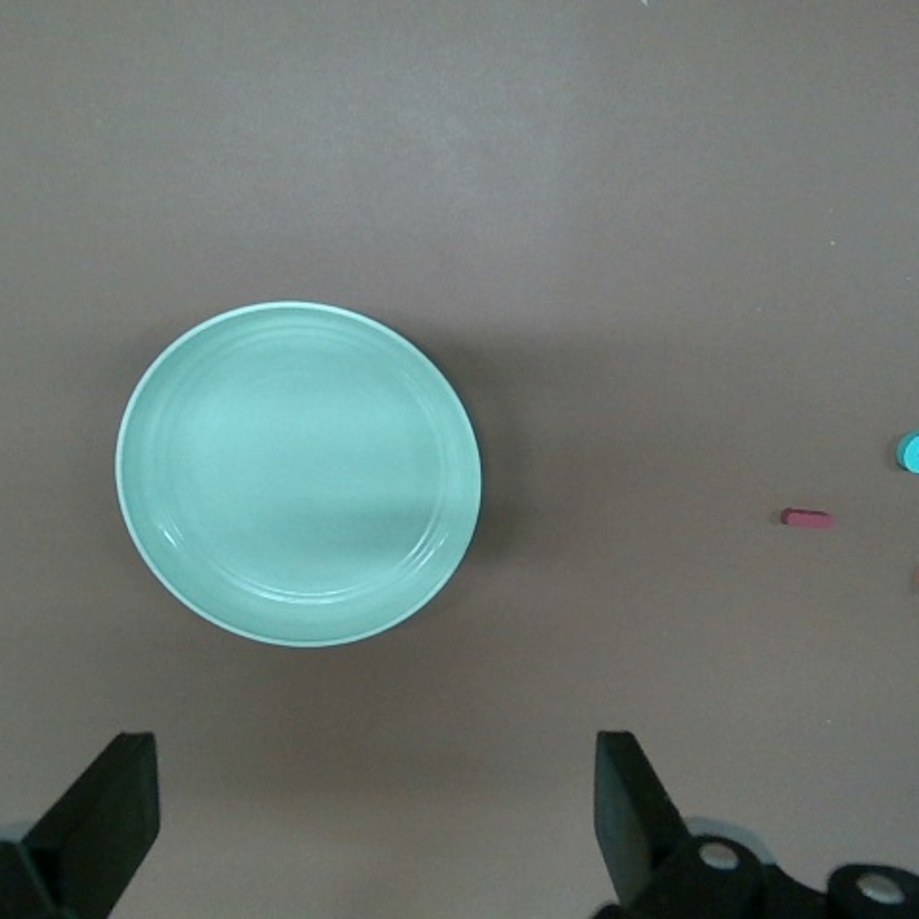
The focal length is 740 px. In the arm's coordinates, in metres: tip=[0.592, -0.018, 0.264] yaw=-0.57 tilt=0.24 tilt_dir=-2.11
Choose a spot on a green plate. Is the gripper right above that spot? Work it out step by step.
Green plate: pixel (297, 454)
Where the gripper would land: (401, 424)
Gap right in the picture ~ -0.059 m
Gap up in the picture ~ -0.017 m
Picture right, in the arm's axes = (cos(yaw), sin(yaw)) = (cos(-0.57), sin(-0.57)) = (0.842, -0.540)
Picture up, in the arm's axes = (-sin(yaw), cos(yaw)) = (0.540, 0.842)
Move = gap right * picture right + gap up * picture up = -0.059 * (0.842, -0.540) + (-0.017) * (0.540, 0.842) = (-0.059, 0.018) m
Target = tip + move = (0.592, -0.018) + (-0.059, 0.018) = (0.533, 0.000) m
Distance to move = sqrt((-0.059)**2 + 0.018**2) = 0.062 m
Lined up (within 0.02 m)? 0.062 >= 0.02, so no
